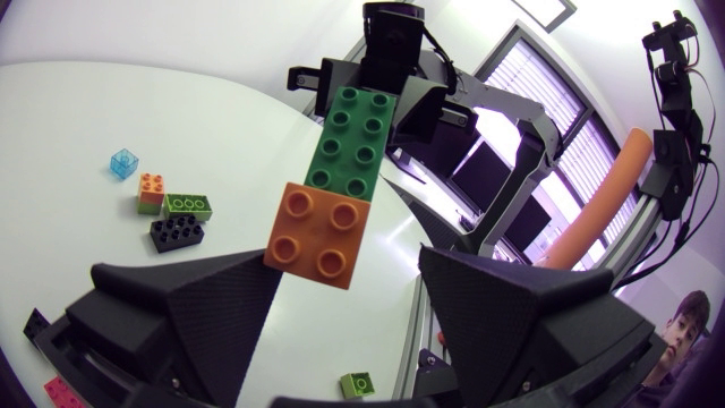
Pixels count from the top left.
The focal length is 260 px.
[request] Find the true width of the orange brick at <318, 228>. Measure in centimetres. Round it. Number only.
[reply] 3
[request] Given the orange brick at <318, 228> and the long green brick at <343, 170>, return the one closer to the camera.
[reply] orange brick
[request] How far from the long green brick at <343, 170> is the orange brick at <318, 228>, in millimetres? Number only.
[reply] 32
